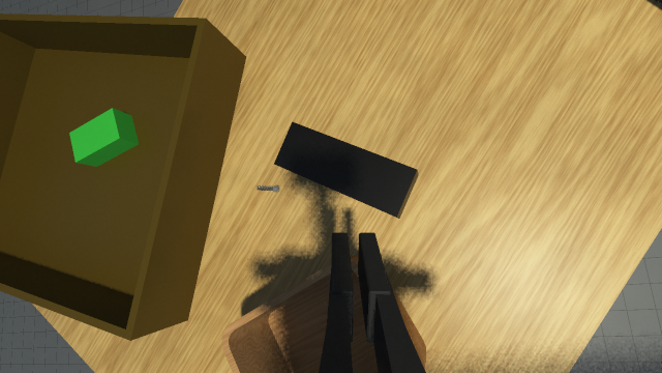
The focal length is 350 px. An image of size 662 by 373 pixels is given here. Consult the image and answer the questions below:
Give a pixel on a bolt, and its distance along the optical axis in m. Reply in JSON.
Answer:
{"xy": [273, 189], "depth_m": 0.297}

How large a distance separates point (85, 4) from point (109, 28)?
142 mm

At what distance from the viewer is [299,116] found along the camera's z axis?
1.003ft

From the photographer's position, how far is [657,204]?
0.23 m

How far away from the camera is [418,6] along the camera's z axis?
0.29 metres

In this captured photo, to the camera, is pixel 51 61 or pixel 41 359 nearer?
pixel 41 359

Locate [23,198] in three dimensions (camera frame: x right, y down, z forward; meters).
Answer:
(-0.340, 0.013, 0.384)

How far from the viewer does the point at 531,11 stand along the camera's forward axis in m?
0.26

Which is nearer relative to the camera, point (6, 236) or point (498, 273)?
point (498, 273)

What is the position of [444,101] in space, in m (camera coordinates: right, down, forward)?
(0.089, -0.067, 0.273)

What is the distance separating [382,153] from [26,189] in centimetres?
39.3

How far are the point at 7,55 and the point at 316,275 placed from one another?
0.44 meters

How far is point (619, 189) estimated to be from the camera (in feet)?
0.76

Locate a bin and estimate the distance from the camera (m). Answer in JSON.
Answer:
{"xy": [302, 331], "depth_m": 0.277}

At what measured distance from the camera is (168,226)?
0.880 ft

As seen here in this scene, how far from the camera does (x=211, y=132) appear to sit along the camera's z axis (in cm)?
29.9

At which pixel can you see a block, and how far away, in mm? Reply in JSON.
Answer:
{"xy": [348, 169], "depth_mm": 262}

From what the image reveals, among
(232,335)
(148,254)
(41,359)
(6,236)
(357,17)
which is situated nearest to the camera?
(232,335)

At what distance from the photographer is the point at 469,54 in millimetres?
272

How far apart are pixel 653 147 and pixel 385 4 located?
0.22m
